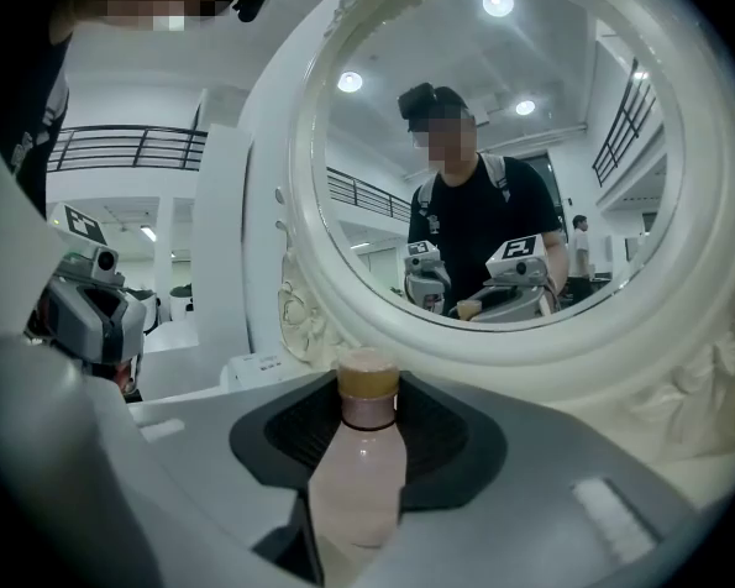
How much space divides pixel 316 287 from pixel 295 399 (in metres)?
0.171

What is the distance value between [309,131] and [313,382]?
0.388 m

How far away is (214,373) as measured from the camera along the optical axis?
2.393 ft

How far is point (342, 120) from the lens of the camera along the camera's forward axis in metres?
2.363

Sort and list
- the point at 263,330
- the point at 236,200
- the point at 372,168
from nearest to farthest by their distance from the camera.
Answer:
the point at 263,330
the point at 236,200
the point at 372,168

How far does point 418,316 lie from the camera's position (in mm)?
168

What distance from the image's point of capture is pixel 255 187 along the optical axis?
2.226 ft

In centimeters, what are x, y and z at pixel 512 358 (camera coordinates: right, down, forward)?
(8.7, 4.1, 9.3)

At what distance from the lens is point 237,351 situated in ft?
2.676

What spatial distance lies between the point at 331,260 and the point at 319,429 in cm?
18.4

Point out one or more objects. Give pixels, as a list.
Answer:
- small bottle (358, 463)

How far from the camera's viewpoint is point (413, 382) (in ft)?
0.279

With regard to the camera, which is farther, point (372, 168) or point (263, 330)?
point (372, 168)

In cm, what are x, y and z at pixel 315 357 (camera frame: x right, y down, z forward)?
(-7.8, 9.6, 27.1)

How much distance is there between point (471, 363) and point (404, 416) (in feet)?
0.186

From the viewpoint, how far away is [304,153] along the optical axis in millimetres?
266

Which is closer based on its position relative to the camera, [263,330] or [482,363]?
[482,363]

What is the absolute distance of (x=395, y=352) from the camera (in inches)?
5.91
